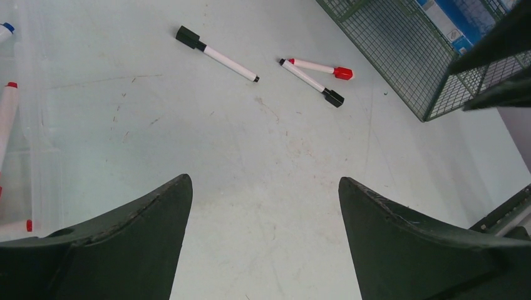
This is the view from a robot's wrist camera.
### Would a small leftward shift of the gripper, as seen by the wrist camera, take it away from or toward the black-capped white marker located at <186, 35>?
Toward.

### Consider two statements: the red-capped marker located at <344, 73> is to the right of the black-capped white marker located at <186, 35>, and the red-capped marker located at <344, 73> is to the left of the black-capped white marker located at <186, 35>. Which statement holds, the first claim or the second claim?
The first claim.

